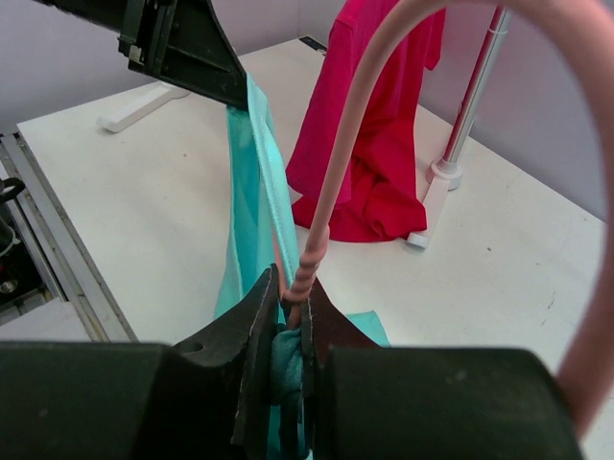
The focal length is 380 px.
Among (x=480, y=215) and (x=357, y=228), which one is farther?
(x=480, y=215)

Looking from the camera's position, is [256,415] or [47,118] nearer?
[256,415]

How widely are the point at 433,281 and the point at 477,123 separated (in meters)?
0.395

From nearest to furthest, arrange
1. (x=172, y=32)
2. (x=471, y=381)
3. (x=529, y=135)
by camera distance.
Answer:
(x=471, y=381) → (x=172, y=32) → (x=529, y=135)

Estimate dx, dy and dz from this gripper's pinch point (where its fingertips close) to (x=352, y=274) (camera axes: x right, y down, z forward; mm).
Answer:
(70, 38, 382)

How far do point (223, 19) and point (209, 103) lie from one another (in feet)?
0.749

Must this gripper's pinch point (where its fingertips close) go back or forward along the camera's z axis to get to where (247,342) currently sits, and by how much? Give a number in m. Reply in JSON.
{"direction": "back", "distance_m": 0.070}

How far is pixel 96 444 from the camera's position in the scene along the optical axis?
0.030 meters

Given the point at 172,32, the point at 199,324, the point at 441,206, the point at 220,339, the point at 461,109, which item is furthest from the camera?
the point at 441,206

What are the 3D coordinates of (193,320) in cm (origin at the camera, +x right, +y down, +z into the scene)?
(-14.4, 10.7, 47.2)

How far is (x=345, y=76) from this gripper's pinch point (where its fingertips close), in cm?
27.5

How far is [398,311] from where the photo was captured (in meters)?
0.500

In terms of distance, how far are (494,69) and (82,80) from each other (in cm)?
78.7

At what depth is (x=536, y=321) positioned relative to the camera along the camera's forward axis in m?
0.504

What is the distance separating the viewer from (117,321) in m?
0.468

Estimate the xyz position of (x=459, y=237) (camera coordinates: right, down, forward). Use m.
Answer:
(0.238, 0.002, 0.588)

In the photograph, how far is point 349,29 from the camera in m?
0.336

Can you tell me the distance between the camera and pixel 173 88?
75.0cm

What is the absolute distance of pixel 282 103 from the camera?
30.80 inches

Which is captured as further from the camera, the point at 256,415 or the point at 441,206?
the point at 441,206

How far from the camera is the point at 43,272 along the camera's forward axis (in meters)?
0.495

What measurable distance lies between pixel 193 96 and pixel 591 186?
76.2 cm

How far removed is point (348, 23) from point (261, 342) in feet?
1.075

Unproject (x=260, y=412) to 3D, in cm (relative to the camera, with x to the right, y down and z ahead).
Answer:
(-1.2, 4.5, 9.6)

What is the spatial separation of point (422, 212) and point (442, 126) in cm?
29.6

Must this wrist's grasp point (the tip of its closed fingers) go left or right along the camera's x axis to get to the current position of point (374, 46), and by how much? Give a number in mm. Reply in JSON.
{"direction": "right", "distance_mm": 22}

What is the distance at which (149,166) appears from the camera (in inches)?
25.10
